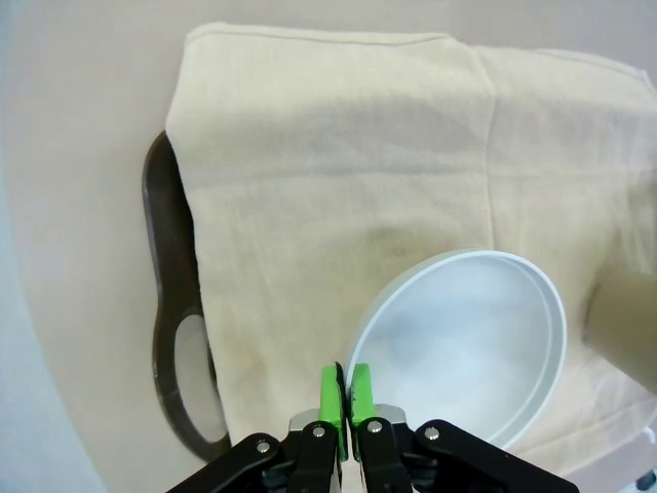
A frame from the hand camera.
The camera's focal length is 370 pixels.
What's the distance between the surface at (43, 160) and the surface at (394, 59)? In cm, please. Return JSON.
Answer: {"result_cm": 21.3}
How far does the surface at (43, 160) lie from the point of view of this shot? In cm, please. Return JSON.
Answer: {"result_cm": 16.8}
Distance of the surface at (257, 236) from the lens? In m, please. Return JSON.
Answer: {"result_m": 0.193}
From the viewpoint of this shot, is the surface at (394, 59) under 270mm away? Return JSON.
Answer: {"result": true}
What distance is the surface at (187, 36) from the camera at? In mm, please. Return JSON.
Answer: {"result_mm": 172}
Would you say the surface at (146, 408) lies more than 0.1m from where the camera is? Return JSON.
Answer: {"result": true}
